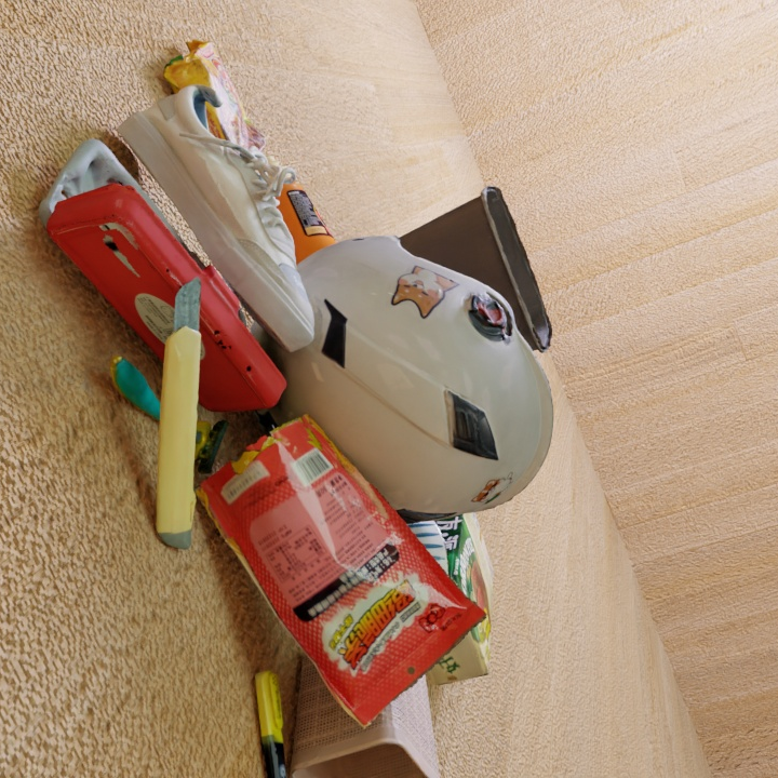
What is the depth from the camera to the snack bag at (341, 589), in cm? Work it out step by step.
Opposite edges: (229, 462), (421, 679)
Real size across the view ≈ 21.0 cm
Size in the image = √((421 − 229)² + (679 − 462)²) = 290 px
Focal length ≈ 990 px
Depth = focal length × real size / size in the image = 990 × 21.0 / 290 = 71.7 cm
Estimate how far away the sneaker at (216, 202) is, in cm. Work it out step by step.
Opposite edges: (149, 107), (314, 338)
Real size across the view ≈ 21.7 cm
Size in the image = √((314 − 149)² + (338 − 107)²) = 284 px
Depth = focal length × real size / size in the image = 990 × 21.7 / 284 = 75.6 cm
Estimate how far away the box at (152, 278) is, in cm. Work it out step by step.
Opposite edges: (61, 170), (271, 407)
Real size across the view ≈ 22.2 cm
Size in the image = √((271 − 61)² + (407 − 170)²) = 317 px
Depth = focal length × real size / size in the image = 990 × 22.2 / 317 = 69.3 cm
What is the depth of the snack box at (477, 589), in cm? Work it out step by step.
Opposite edges: (468, 514), (458, 680)
Real size across the view ≈ 18.1 cm
Size in the image = √((468 − 458)² + (680 − 514)²) = 166 px
Depth = focal length × real size / size in the image = 990 × 18.1 / 166 = 107.9 cm
